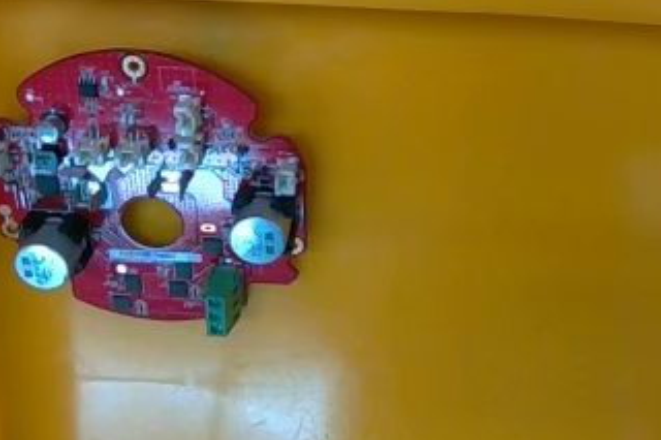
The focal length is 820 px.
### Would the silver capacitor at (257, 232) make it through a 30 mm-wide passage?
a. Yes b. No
a

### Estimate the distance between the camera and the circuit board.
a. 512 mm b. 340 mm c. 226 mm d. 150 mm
c

